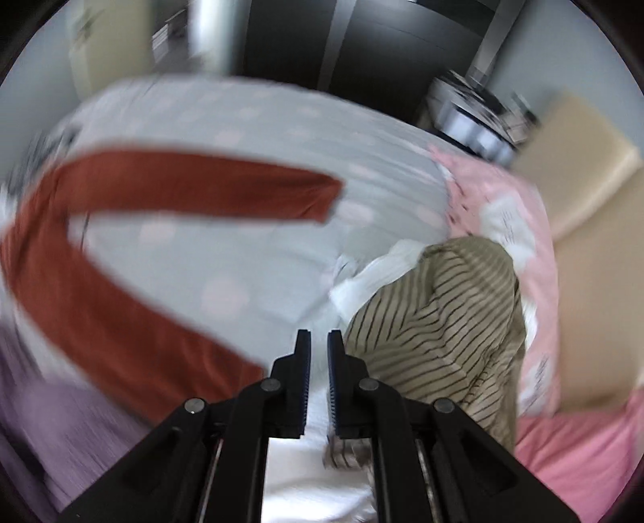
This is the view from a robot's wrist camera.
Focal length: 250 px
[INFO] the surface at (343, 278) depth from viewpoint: 38.6 cm
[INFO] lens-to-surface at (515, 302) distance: 26.6 cm
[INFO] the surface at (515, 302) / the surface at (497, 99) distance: 133.9 cm
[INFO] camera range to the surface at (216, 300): 33.5 cm
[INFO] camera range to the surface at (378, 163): 54.7 cm
